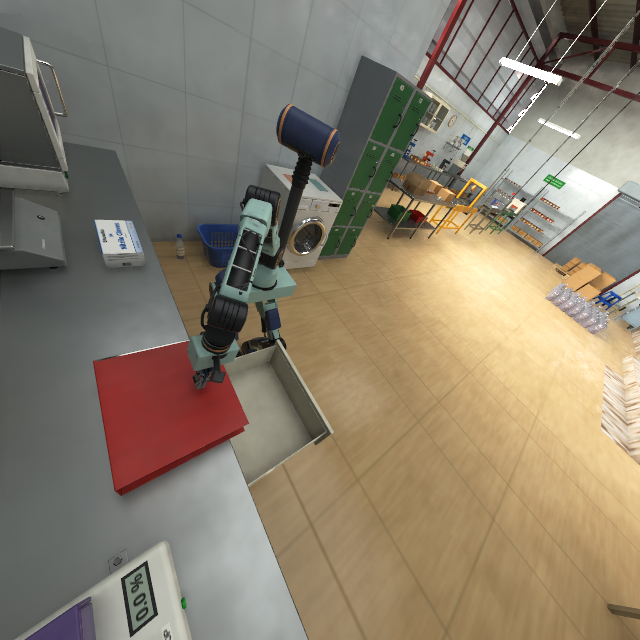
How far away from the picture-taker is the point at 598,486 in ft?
7.490

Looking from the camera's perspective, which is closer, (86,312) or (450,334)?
(86,312)

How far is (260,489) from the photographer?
4.252 feet

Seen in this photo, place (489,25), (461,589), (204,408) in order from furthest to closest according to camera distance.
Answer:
(489,25)
(461,589)
(204,408)

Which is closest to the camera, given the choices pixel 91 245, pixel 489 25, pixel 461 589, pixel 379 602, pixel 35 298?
pixel 35 298

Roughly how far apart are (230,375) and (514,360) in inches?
151.78

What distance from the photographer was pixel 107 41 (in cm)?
127.1

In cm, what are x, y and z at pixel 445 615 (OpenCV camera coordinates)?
(67.2, 158.3, 124.3)

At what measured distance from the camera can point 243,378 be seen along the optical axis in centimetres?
105.8

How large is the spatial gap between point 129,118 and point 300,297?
1770 mm

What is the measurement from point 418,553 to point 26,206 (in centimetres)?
246.9

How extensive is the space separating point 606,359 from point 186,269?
7.496m

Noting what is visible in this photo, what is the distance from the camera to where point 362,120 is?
6.838ft

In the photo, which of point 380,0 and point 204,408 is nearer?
point 204,408

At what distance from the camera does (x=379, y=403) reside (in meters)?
1.958

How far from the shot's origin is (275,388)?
108.3 cm

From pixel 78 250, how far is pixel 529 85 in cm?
1394.7

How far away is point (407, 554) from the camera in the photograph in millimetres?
1354

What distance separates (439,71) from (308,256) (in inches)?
283.49

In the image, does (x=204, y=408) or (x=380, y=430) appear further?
(x=380, y=430)

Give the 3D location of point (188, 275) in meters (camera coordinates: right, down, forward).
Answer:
(-1.181, -0.400, 2.084)

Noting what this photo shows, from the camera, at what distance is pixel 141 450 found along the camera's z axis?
1.695ft

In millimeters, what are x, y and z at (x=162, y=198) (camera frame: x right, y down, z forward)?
(-1334, -1029, 1965)
